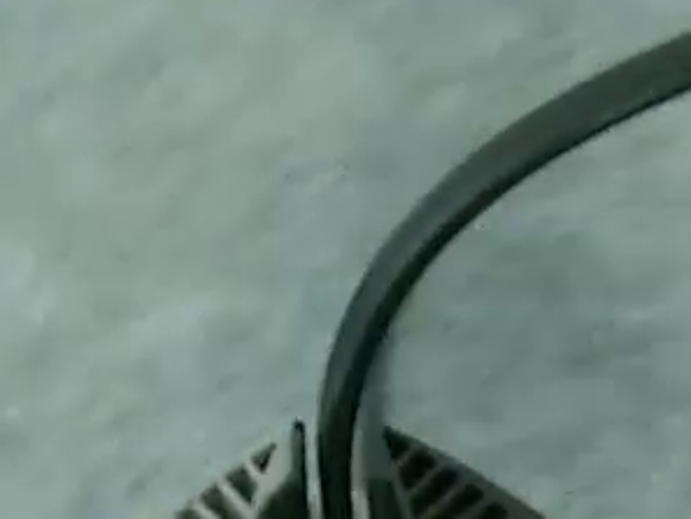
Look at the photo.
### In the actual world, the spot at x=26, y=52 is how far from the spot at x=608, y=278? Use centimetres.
~12.0 centimeters

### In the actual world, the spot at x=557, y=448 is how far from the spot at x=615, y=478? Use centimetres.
~1.3 centimeters

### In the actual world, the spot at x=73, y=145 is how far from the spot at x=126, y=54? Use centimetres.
~2.0 centimeters

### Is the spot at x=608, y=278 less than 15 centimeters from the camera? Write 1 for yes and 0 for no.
0

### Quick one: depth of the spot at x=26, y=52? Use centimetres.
~20.8 centimeters

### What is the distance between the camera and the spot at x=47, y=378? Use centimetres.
~20.3 centimeters

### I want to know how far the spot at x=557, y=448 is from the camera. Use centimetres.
~20.0 centimeters

